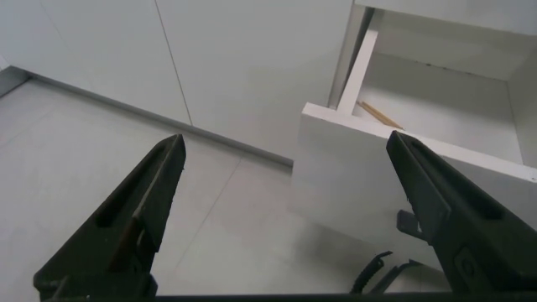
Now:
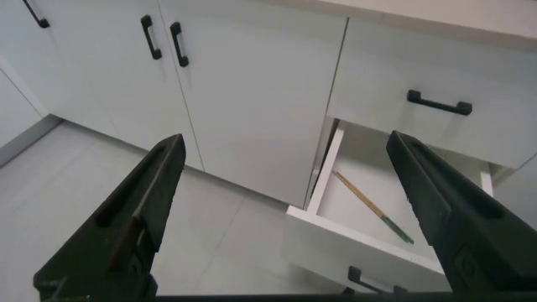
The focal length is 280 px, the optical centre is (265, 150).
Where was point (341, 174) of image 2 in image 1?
[369, 104]
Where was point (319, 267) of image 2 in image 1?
[345, 218]
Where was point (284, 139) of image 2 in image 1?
[291, 58]
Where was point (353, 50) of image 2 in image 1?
out of view
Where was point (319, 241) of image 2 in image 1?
[351, 161]
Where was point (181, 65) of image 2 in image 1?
out of view
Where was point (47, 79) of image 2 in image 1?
out of view
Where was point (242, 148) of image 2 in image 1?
[236, 83]
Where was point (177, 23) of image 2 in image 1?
out of view
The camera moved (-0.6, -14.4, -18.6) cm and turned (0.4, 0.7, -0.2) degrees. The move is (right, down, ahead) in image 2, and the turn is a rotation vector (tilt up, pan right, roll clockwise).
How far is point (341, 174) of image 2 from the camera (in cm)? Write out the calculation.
Match in image 1: (369, 104)
Lens distortion: small
Corrected for the turn = (369, 104) rotated by (-0.4, -0.7, 0.2) degrees = (365, 107)
Parallax in y = 107 - 174 = -67 px
Pixels from centre = 107 - 150 = -43 px
Depth = (focal length × move down - pixels from centre × move ahead) / parallax = (280 × (-14.4) - (-43) × (-18.6)) / (-67) = (-4032 - 799.8) / (-67) = -4831.8 / (-67) = 72.1 cm
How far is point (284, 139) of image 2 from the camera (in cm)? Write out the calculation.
Match in image 1: (291, 58)
Lens distortion: small
Corrected for the turn = (291, 58) rotated by (-0.4, -0.7, 0.2) degrees = (288, 60)
Parallax in y = 60 - 139 = -79 px
Pixels from centre = 60 - 150 = -90 px
Depth = (focal length × move down - pixels from centre × move ahead) / parallax = (280 × (-14.4) - (-90) × (-18.6)) / (-79) = (-4032 - 1674) / (-79) = -5706 / (-79) = 72.2 cm
